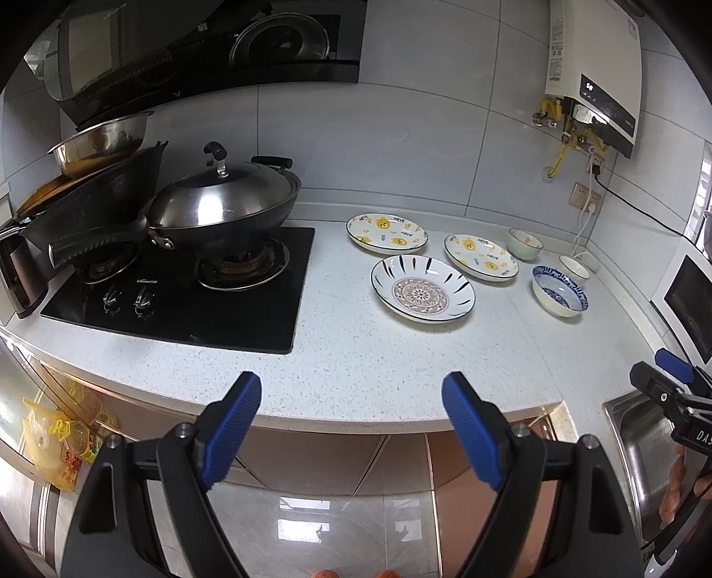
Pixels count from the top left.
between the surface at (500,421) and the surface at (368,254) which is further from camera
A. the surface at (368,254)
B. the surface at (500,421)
A.
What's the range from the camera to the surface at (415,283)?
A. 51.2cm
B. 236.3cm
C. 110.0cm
A.
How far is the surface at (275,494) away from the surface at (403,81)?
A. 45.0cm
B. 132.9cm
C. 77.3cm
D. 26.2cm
B.
